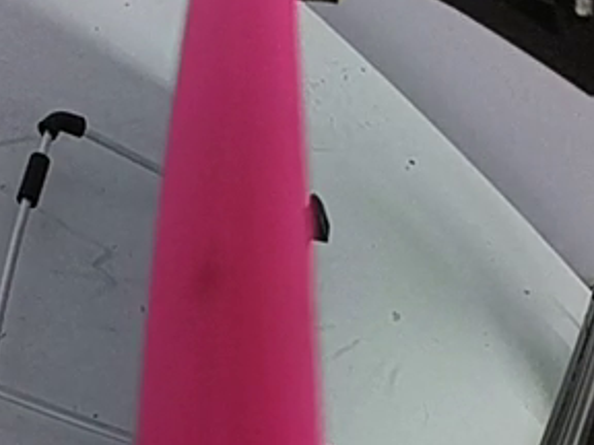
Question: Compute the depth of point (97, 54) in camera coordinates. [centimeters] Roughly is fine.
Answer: Roughly 43 centimeters

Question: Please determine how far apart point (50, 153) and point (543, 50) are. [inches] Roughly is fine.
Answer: Roughly 11 inches

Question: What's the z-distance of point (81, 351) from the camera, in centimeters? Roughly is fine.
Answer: Roughly 30 centimeters

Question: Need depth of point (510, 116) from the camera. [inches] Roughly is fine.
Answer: Roughly 23 inches

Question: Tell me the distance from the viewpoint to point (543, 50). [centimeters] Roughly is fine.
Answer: Roughly 16 centimeters

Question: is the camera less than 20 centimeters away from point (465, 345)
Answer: No

